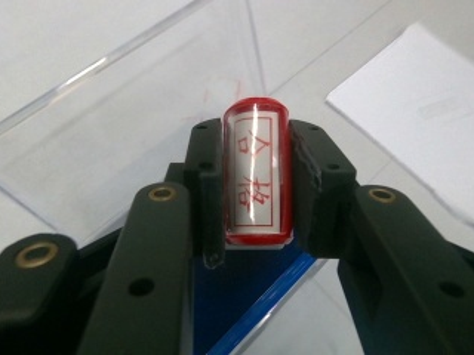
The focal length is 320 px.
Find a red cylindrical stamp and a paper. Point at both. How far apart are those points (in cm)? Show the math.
Red cylindrical stamp: pixel (256, 156), depth: about 10.4 cm
Paper: pixel (458, 127), depth: about 22.5 cm
Offset across the image: about 15.4 cm
Depth offset = 22.5 - 10.4 = 12.1 cm
Straight-line distance = sqrt(offset across the image^2 + depth offset^2) = sqrt(15.4^2 + 12.1^2) = 19.6 cm
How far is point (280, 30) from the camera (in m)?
0.257
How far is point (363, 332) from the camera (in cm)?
7.3
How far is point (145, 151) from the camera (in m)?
0.212
